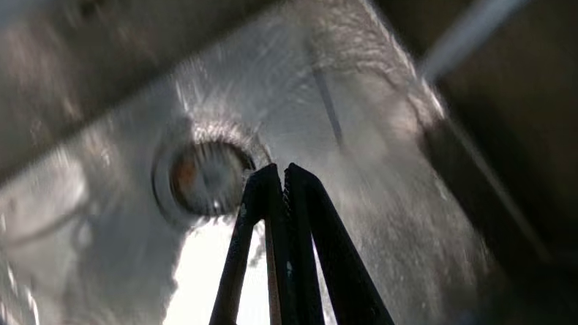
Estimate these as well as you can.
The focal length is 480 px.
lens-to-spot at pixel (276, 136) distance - 48.1 cm
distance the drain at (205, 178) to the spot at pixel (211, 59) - 12.0 cm
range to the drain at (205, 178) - 46.3 cm
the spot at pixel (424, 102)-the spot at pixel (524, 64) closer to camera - the spot at pixel (524, 64)
